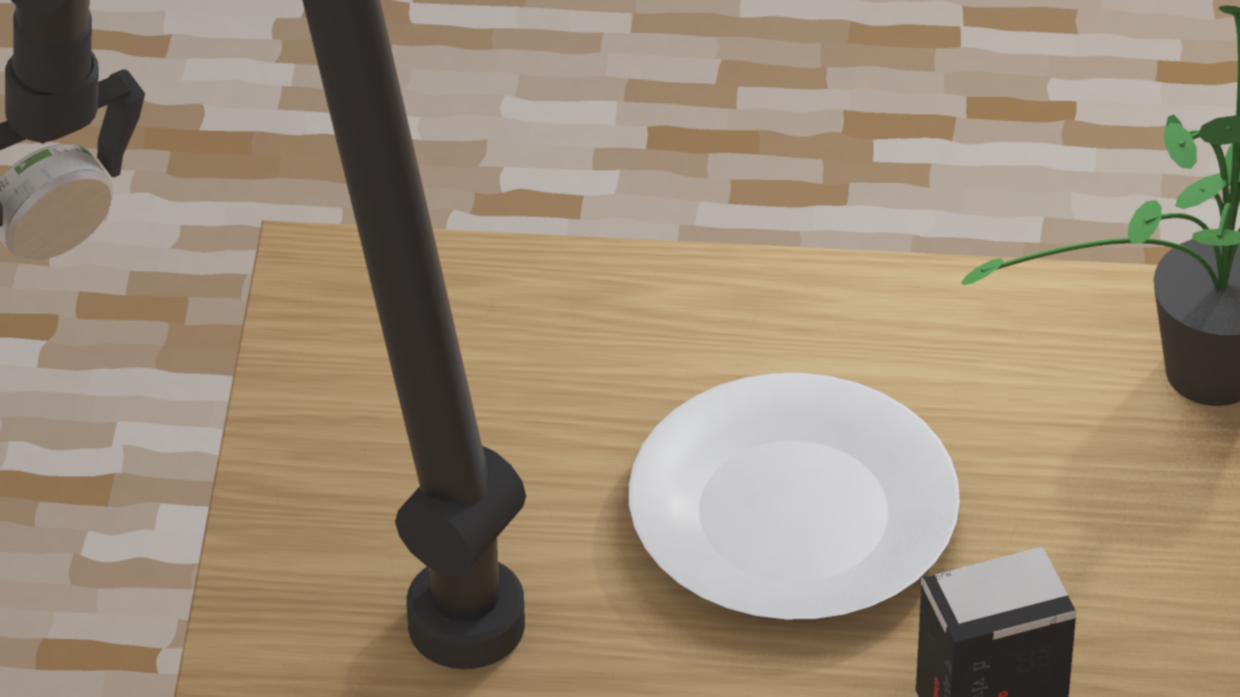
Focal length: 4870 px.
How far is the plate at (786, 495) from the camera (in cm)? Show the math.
Actual span: about 23.3 cm
Endpoints: (630, 495), (958, 495)
Span in pixels = 958 - 630 = 328 px
Distance from the camera = focal length * actual span / span in pixels = 4870 * 23.3 / 328 = 345.9 cm
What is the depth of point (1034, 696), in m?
3.25
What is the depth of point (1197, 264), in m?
3.52
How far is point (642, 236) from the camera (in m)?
4.59
